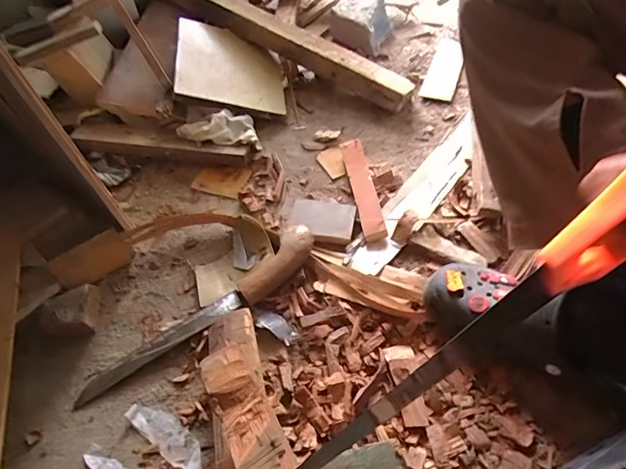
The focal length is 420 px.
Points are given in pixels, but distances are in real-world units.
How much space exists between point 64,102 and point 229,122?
32.9cm

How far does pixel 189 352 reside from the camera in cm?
53.9

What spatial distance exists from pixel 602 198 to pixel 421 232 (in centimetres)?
35.0

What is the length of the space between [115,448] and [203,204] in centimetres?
36.6

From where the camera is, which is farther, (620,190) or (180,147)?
(180,147)

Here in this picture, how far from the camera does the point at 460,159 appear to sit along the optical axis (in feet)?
2.312

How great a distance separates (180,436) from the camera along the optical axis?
0.485 m

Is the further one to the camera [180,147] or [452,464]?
[180,147]

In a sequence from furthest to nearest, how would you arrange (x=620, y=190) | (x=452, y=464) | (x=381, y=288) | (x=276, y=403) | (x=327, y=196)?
(x=327, y=196) > (x=381, y=288) > (x=276, y=403) > (x=452, y=464) > (x=620, y=190)

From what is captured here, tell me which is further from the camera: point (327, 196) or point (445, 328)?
point (327, 196)

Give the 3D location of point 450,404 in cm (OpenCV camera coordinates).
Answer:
(15.7, 19.5, 47.5)

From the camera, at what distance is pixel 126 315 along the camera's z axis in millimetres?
584

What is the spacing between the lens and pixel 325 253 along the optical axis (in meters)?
0.602

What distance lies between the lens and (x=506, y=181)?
1.586ft

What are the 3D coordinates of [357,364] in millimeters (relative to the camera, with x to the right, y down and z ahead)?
(55, 160, 512)

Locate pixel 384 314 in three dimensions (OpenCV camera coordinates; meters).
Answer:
(0.094, 0.105, 0.546)

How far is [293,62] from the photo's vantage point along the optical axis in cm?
84.2

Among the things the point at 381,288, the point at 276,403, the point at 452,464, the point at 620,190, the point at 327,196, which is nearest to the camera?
the point at 620,190

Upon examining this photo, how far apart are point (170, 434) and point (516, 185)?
1.619ft

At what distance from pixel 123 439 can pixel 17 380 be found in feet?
0.555

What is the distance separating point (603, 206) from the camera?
0.273 metres

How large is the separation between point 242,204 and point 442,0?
85.5 cm

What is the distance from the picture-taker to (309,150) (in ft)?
2.453
